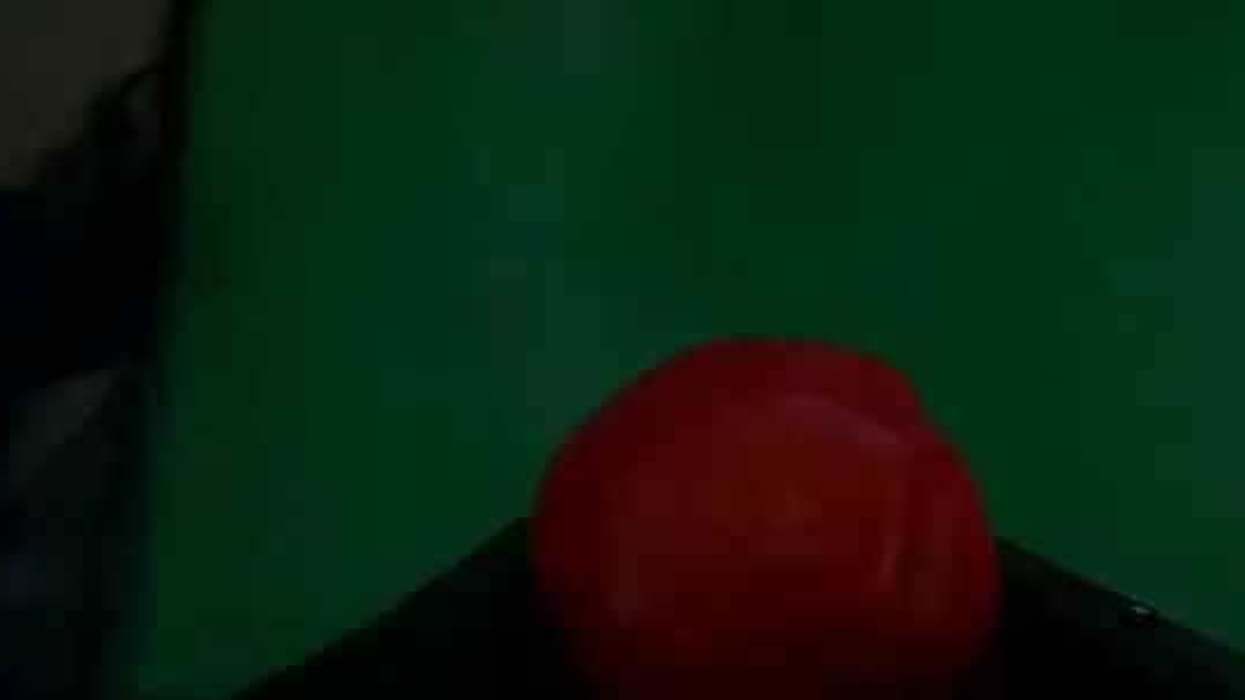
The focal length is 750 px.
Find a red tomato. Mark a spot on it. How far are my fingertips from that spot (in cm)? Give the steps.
Where the fingertips would meet: pixel (751, 547), depth ~ 10.9 cm
Red tomato: pixel (763, 541), depth ~ 7.7 cm
Ahead = object depth - fingertip depth = 7.7 - 10.9 = -3.2 cm
Right of the fingertips ~ -0.2 cm
Down from the fingertips ~ -0.6 cm
Distance = sqrt(ahead**2 + right**2 + down**2) = sqrt((-3.2)**2 + (-0.2)**2 + (-0.6)**2) = 3.3 cm
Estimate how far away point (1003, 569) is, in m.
0.088
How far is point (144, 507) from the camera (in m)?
0.296
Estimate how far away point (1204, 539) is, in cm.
32.6
